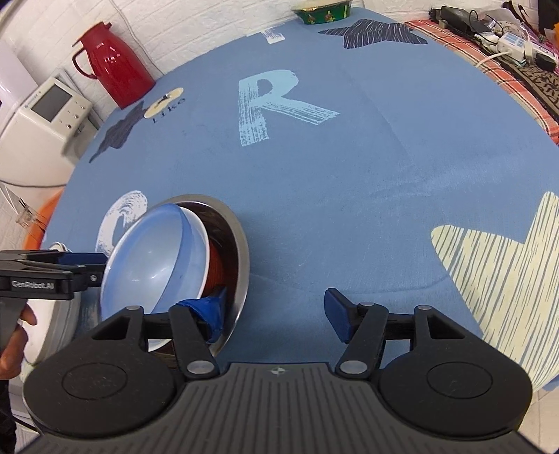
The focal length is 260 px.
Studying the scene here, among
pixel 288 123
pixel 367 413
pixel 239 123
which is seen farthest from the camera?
pixel 239 123

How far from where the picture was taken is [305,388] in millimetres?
49

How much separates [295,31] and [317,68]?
275 millimetres

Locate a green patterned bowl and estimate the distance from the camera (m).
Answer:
(323, 14), 0.468 m

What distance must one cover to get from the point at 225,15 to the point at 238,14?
0.036 metres

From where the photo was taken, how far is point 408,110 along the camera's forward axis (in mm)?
237

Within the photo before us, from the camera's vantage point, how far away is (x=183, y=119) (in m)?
0.395

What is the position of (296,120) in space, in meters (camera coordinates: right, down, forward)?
(0.020, -0.124, 0.284)

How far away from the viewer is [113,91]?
587mm

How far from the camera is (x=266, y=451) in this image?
33 millimetres

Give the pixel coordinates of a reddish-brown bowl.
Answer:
[219, 270]

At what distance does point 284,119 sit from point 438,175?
0.608 feet

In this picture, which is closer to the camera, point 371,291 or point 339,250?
point 371,291

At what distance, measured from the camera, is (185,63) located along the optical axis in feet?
2.148

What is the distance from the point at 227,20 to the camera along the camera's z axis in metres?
0.575

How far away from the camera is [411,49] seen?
12.28 inches

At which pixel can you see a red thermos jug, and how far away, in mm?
(111, 58), 509 mm

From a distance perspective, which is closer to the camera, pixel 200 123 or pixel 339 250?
pixel 339 250

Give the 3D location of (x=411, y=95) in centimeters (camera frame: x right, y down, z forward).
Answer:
(15.4, -15.6, 25.0)

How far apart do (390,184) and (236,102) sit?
27.0 cm
